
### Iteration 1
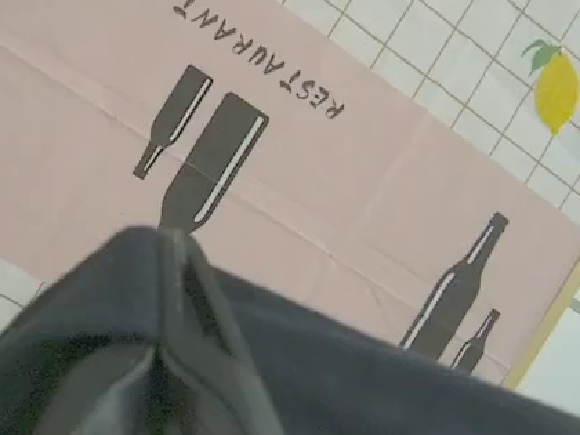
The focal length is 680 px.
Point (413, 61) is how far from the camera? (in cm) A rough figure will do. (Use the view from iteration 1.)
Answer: 65cm
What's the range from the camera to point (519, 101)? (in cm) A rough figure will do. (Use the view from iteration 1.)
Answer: 70cm

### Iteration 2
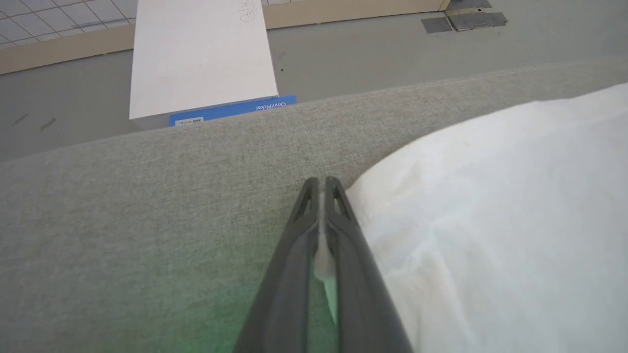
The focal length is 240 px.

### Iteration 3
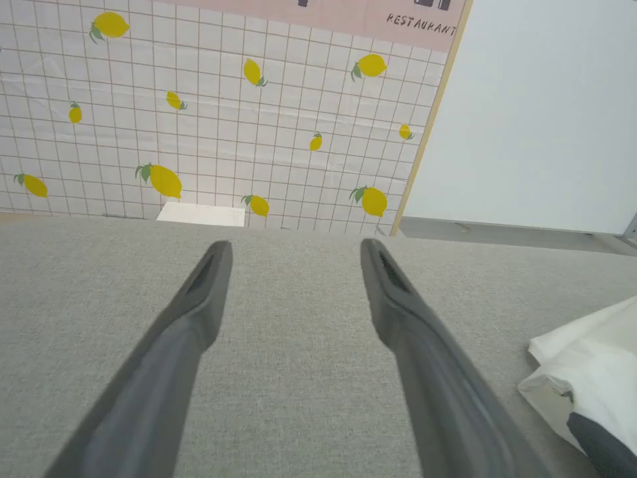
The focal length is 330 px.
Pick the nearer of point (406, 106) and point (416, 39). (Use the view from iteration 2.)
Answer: point (406, 106)
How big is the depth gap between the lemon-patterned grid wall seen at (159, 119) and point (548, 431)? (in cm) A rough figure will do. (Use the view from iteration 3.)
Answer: 52cm
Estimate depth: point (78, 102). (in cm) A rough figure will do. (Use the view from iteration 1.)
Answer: 54cm
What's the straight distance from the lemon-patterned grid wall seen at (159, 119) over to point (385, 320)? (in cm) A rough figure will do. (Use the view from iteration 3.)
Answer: 84cm
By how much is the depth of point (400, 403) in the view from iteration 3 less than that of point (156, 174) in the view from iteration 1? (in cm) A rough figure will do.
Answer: 34cm
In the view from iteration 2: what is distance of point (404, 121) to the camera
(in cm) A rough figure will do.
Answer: 15cm
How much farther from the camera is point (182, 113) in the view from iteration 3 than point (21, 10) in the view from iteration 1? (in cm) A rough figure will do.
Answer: 25cm
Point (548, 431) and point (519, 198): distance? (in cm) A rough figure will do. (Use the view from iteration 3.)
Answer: 123cm
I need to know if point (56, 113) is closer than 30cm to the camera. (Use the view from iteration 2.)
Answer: no
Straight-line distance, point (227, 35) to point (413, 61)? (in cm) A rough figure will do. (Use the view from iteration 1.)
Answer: 17cm
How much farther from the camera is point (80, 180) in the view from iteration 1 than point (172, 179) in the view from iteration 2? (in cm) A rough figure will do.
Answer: 43cm
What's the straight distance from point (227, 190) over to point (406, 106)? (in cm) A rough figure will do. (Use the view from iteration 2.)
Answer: 12cm
